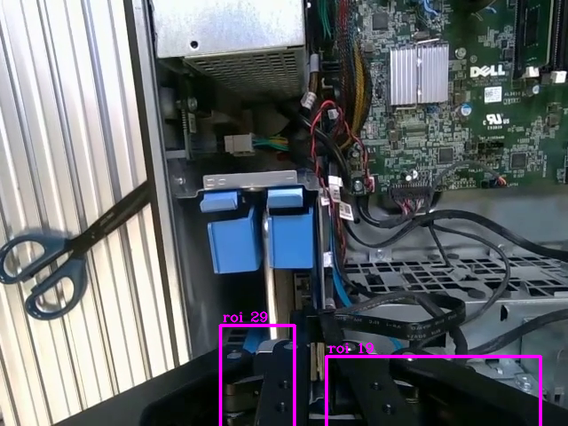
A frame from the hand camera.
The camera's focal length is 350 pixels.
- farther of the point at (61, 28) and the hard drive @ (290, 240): The point at (61, 28).
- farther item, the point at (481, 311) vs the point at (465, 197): The point at (465, 197).
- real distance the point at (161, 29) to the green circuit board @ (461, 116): 9.3in.
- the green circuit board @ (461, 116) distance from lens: 11.1in.
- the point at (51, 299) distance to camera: 13.8in.
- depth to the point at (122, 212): 12.9in.
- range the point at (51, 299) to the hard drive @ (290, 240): 12.1in.
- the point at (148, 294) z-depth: 13.6in.
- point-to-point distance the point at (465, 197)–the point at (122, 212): 12.2in.
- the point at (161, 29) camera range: 5.7in.
